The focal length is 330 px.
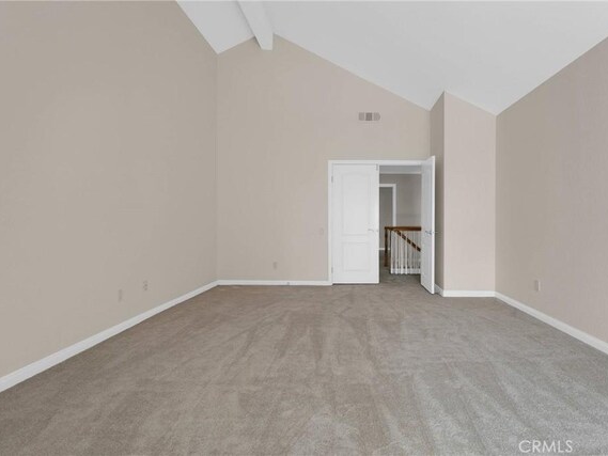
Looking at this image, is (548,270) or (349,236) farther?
(349,236)

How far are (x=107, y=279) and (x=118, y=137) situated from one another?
1.40 meters

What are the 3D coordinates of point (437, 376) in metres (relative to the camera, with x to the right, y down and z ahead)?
(0.94, 1.05, 2.31)

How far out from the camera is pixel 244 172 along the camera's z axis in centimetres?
581

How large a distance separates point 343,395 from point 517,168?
12.0ft

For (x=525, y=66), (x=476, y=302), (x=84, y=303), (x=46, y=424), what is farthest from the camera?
(x=476, y=302)

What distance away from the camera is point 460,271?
4.79 meters

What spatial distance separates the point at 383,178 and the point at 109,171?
374 inches

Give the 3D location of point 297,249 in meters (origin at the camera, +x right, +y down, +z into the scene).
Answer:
(-0.11, 0.37, 5.77)

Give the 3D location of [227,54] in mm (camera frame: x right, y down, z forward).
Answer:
(-1326, -2996, 5803)

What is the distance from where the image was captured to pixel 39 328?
2.52 meters

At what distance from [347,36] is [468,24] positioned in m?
1.87

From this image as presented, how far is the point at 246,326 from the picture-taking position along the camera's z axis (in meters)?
3.53

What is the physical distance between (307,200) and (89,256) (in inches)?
136

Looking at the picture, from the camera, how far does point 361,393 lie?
2.09 metres

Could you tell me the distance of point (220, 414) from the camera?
6.21 feet

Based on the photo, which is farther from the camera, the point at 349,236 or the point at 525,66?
the point at 349,236

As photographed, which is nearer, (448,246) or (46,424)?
(46,424)

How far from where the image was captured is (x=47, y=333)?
2587 mm

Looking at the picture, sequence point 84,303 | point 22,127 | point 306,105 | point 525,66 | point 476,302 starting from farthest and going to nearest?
point 306,105
point 476,302
point 525,66
point 84,303
point 22,127

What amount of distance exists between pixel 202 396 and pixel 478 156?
4.62 m

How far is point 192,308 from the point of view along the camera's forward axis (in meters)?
4.32

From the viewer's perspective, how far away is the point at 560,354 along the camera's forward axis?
2.68 m
